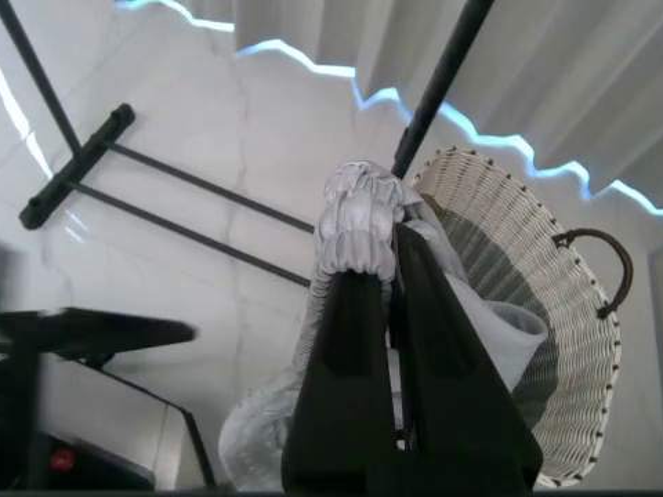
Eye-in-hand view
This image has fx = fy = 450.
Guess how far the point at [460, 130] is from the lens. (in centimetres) 143cm
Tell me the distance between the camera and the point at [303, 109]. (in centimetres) 136cm
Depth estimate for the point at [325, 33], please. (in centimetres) 134cm
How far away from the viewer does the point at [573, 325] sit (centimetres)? 69cm
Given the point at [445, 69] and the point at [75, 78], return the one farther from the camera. The point at [75, 78]
